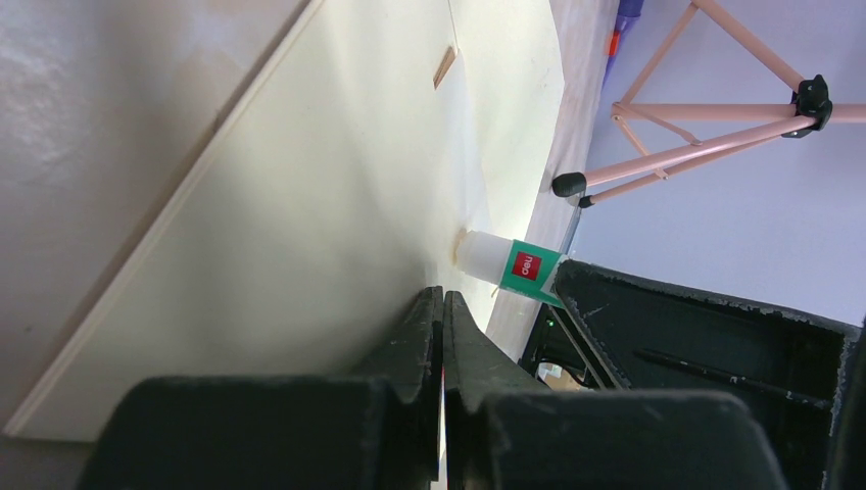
**Figure out the length of the glue stick located at (x=507, y=262). No need to be exact. Reply in plain English.**
I'd guess 37mm.

